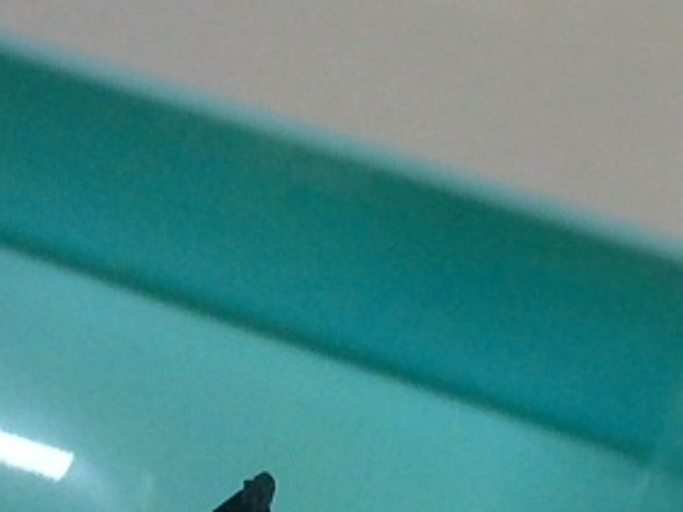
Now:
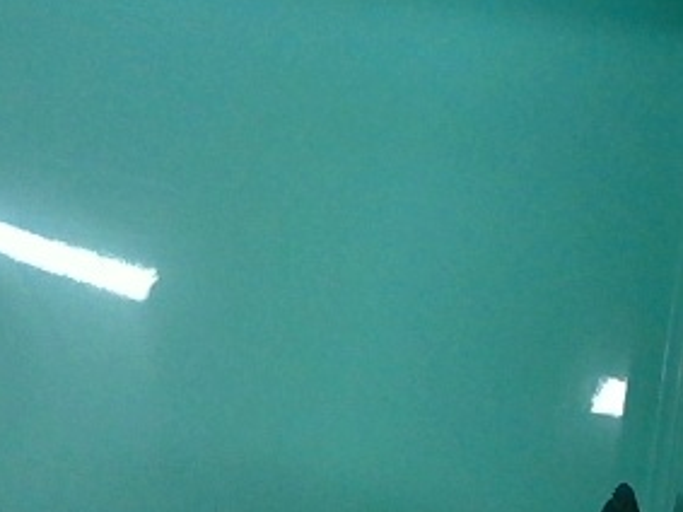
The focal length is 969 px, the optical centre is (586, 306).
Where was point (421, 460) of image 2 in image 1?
out of view
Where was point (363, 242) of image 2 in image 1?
out of view
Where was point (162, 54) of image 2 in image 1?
[289, 466]
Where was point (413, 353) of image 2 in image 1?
out of view
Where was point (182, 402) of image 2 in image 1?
out of view
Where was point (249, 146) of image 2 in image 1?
out of view
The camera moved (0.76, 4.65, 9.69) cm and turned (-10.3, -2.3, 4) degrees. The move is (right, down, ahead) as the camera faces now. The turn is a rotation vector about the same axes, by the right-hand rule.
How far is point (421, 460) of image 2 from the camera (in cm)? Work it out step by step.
Match in image 1: out of view, so can't triangulate
Depth ≈ 15.7 cm
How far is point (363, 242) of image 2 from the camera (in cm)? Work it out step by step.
Match in image 1: out of view, so can't triangulate
Depth ≈ 16.4 cm
